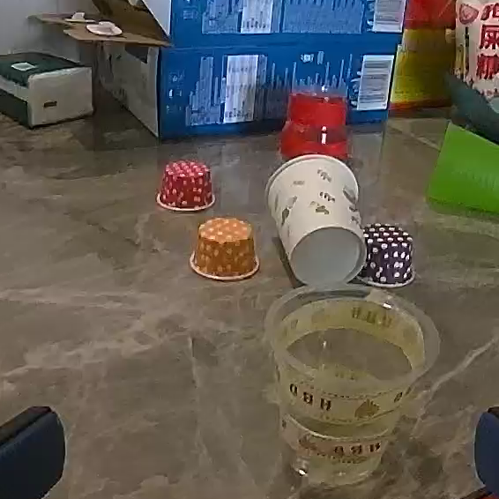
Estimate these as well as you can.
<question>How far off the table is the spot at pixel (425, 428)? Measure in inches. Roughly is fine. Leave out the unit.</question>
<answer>0</answer>
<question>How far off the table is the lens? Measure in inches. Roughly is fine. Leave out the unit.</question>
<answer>9</answer>
